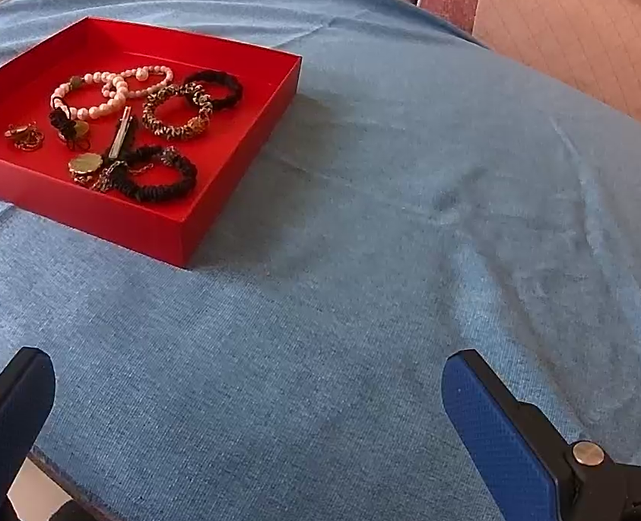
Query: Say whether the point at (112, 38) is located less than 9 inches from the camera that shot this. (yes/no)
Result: no
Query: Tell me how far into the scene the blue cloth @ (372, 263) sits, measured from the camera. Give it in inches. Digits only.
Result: 11.1
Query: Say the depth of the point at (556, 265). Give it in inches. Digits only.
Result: 12.3
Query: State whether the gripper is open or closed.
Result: The gripper is open, with its two jaws wide apart.
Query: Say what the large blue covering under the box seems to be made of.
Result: It seems to be made of woven fabric.
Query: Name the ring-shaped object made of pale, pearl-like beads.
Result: A beaded bracelet
